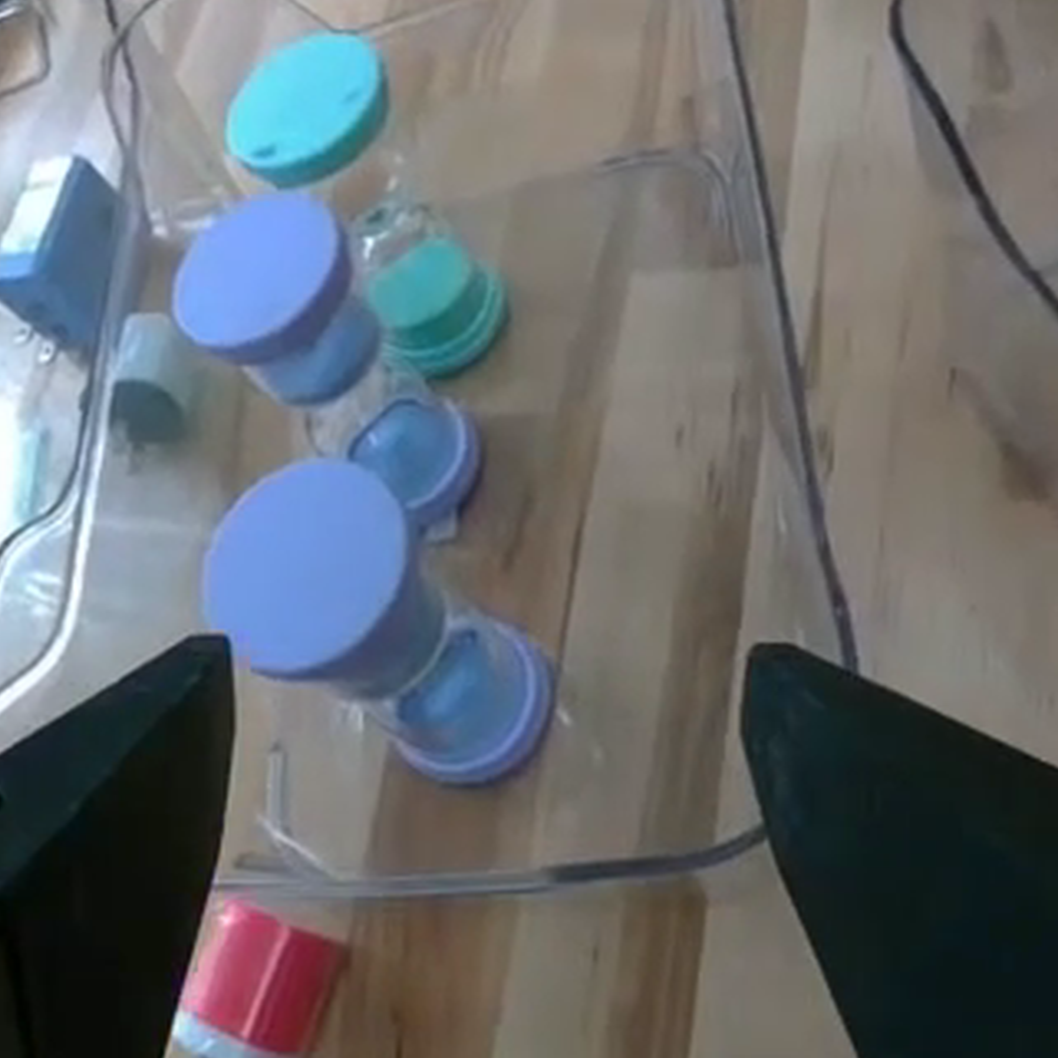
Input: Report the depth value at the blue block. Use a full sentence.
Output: The estimated depth of the blue block from the camera is 15.0 inches.
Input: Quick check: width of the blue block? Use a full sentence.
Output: The real width of the blue block is roughly 1.5 inches.
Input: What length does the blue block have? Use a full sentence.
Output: Tip to tip, the blue block measures about 2.4 inches.
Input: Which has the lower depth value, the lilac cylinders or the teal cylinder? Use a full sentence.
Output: Of the lilac cylinders and the teal cylinder, the lower depth value goes to the lilac cylinders.
